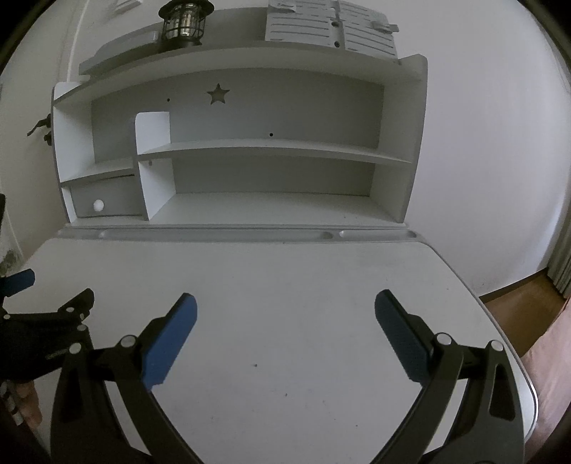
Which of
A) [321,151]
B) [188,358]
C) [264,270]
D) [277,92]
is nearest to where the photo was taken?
[188,358]

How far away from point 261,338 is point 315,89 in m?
0.461

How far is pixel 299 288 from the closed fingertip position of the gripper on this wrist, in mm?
113

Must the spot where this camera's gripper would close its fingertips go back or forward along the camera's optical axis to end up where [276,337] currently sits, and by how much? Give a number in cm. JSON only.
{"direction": "forward", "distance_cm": 5.2}

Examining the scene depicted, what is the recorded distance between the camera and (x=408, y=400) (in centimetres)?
11.9

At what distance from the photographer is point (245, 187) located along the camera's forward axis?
48.8 centimetres

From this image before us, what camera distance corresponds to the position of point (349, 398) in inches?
5.08

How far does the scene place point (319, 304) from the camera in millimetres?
218

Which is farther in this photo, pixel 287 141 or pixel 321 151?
pixel 287 141

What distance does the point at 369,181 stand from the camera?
0.503m

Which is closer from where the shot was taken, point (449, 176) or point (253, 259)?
point (253, 259)

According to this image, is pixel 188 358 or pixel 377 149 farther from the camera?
pixel 377 149

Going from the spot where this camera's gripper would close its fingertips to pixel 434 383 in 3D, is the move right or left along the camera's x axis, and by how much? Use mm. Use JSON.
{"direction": "right", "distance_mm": 43}

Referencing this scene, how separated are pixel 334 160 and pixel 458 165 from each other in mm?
462

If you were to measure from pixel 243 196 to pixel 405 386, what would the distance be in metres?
0.444

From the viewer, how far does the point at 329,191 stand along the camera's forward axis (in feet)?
1.668

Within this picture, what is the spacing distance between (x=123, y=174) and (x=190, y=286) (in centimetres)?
26.0

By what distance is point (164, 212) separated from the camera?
1.271 feet

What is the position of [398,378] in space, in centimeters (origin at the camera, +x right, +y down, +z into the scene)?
(9.4, 12.1, 13.9)

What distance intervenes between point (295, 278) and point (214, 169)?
1.092 feet

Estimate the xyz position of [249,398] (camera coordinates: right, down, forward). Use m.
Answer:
(-0.028, 0.121, 0.128)

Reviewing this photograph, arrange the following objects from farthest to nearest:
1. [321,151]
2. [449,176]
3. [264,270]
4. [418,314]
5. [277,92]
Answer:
[449,176] → [277,92] → [321,151] → [264,270] → [418,314]

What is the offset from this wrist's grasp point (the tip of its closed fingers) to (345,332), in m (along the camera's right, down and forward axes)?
(0.055, 0.055, 0.058)

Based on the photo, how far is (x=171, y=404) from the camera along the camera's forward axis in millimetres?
111

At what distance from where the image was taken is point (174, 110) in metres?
0.384

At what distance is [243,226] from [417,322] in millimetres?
306

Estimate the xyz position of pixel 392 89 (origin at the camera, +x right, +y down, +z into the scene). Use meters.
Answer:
(0.230, -0.315, 0.362)
